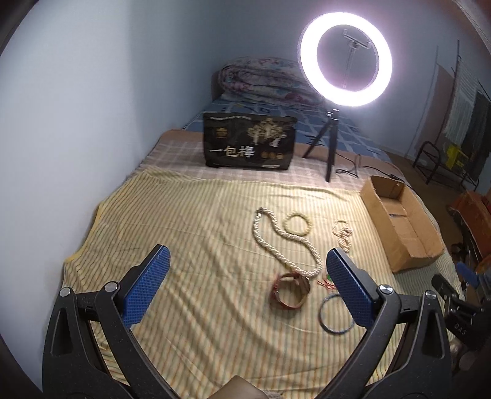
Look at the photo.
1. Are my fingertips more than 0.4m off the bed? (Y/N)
N
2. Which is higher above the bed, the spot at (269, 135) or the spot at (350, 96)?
the spot at (350, 96)
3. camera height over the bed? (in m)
0.277m
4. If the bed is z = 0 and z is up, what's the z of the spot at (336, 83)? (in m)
0.254m
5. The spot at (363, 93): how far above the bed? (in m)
0.253m
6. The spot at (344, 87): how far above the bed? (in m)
0.250m
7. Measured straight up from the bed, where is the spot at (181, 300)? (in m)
0.000m
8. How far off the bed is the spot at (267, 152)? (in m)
0.045m
